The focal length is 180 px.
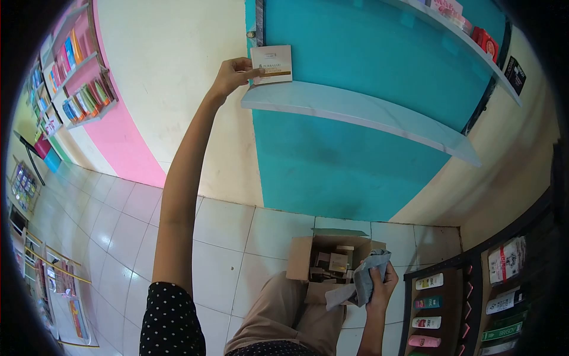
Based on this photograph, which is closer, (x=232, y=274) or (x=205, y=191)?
(x=232, y=274)

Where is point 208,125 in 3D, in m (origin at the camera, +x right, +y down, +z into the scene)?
(-0.127, -0.097, 0.271)

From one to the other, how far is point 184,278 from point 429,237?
117.3cm

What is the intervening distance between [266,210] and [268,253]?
0.708ft

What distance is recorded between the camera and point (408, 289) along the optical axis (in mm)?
632

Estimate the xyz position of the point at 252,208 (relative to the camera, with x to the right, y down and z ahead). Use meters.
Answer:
(-0.169, 0.120, 0.905)

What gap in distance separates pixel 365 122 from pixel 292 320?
616 mm

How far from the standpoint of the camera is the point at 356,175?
610 millimetres

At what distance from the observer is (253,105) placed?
0.965ft

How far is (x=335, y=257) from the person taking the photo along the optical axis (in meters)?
0.697

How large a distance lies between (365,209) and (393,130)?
58.3cm

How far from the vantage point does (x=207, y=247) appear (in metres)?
0.761

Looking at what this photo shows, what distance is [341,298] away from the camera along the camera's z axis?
32.3cm

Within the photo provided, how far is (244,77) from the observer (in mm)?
281

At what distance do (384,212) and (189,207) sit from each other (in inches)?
33.06

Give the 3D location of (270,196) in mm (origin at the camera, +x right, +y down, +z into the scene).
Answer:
(-66, 51, 801)

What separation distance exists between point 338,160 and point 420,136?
29.4 cm

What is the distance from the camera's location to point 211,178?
0.769 m

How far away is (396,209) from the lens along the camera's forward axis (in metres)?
0.760
